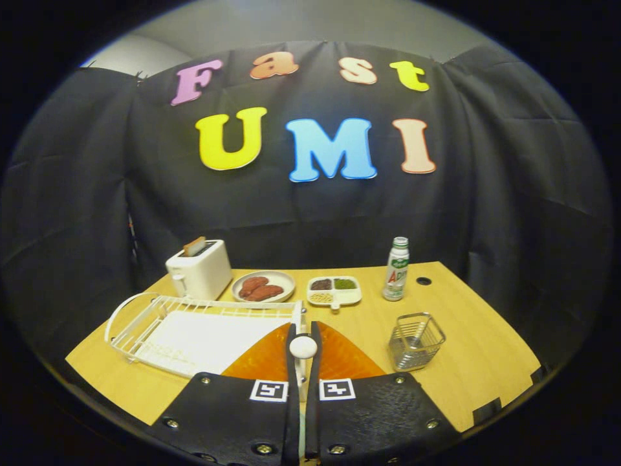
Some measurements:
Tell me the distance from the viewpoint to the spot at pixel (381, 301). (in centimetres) approximately 54.9cm
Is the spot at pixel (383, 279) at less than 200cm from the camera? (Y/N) Y
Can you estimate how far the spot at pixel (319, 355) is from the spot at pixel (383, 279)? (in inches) approximately 25.3in
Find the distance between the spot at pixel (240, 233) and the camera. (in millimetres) approximately 851mm
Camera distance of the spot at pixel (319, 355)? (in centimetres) approximately 9.2cm
